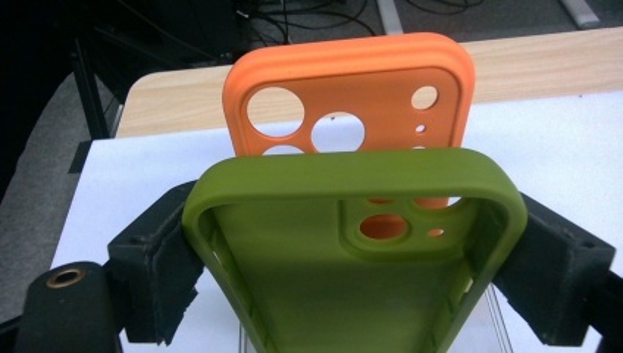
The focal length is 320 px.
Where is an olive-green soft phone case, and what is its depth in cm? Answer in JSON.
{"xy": [353, 243], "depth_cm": 8.6}
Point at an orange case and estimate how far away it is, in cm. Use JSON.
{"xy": [346, 94], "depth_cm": 9.0}
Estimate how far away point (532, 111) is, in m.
0.253
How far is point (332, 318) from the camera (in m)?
0.111
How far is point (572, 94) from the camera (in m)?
0.282
